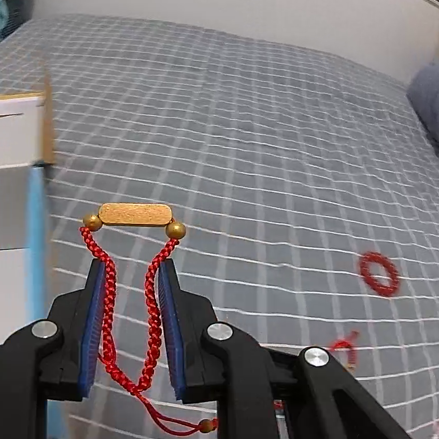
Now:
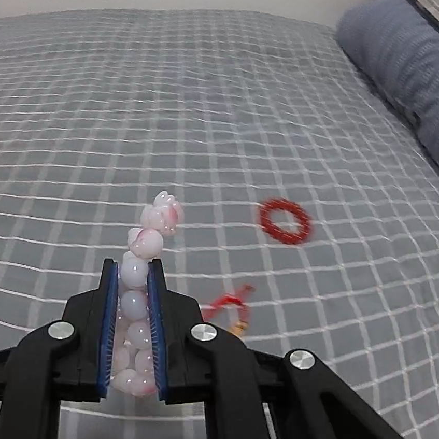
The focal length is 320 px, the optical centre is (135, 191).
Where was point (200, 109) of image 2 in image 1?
[298, 149]
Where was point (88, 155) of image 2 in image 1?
[201, 180]
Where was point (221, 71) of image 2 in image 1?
[310, 113]
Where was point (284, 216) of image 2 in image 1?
[378, 269]
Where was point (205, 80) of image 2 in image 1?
[298, 119]
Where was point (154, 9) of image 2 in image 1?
[241, 35]
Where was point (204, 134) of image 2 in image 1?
[306, 177]
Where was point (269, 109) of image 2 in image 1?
[356, 159]
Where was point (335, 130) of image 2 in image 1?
[410, 189]
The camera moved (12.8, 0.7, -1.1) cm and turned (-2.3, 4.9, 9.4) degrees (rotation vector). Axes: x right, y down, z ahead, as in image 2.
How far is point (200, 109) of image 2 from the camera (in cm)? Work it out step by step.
Same point in image 1: (298, 149)
Lens distortion: too large to triangulate
Depth ~ 60.3 cm
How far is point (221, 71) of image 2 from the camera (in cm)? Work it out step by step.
Same point in image 1: (310, 113)
Lens distortion: too large to triangulate
Depth ~ 73.5 cm
